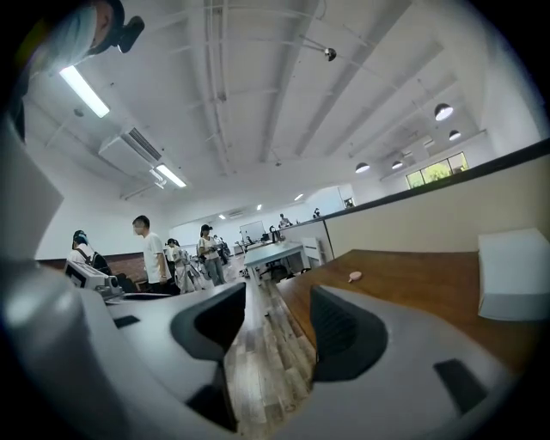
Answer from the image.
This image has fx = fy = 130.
- Quick one: depth of point (254, 232) in meters?
- Point (254, 232) sits about 5.2 m away.
- From this vantage point, how far off is point (296, 180) in meters?
- The camera is 4.5 m from point (296, 180).
- From where this photo was taken, how far away is point (164, 150) in meters?
- About 2.2 m.
- What's the straight distance from point (316, 126) over to point (164, 150) in meters?
- 4.1 m or so.
- Which has the lower depth value, point (360, 251) or point (219, 294)?
- Point (219, 294) is nearer the lens.
- What's the camera depth reading for point (340, 257) in meters?
- I'd estimate 0.8 m.
- Depth to point (316, 126), please. (Unit: meters)
- Roughly 3.2 m.
